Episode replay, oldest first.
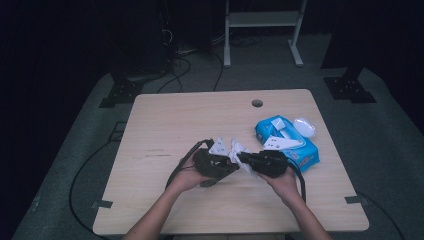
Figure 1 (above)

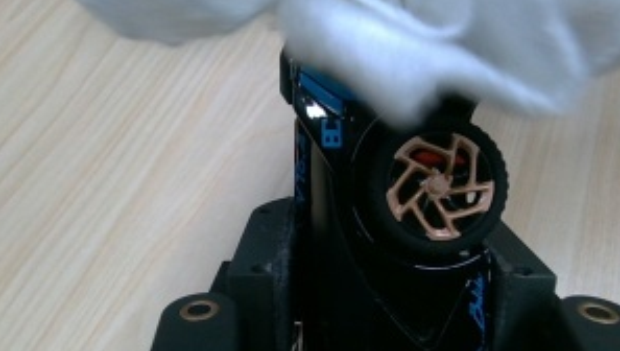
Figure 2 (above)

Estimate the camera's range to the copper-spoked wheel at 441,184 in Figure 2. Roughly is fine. Approx. 7 centimetres
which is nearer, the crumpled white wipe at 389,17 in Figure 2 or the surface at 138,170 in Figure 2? The crumpled white wipe at 389,17 in Figure 2
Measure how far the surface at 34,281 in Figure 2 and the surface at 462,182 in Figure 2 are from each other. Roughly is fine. Approx. 19 centimetres
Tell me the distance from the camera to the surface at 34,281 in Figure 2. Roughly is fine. Approx. 19 centimetres
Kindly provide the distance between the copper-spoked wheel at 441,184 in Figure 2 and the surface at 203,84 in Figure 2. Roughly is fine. Approx. 19 centimetres
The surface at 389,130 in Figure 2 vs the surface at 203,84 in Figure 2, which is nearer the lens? The surface at 389,130 in Figure 2
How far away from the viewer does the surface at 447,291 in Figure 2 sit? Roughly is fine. Approx. 7 centimetres
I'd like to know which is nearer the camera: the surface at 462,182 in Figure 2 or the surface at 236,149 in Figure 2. The surface at 462,182 in Figure 2
